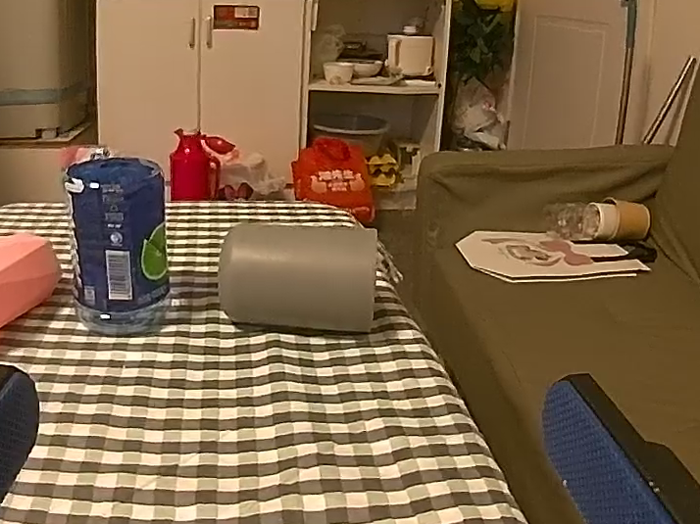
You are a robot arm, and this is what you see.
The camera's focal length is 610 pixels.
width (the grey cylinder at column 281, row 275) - 0.068 m.
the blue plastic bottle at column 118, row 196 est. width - 0.061 m.
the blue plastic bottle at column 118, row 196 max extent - 0.120 m.
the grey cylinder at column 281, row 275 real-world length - 0.102 m.
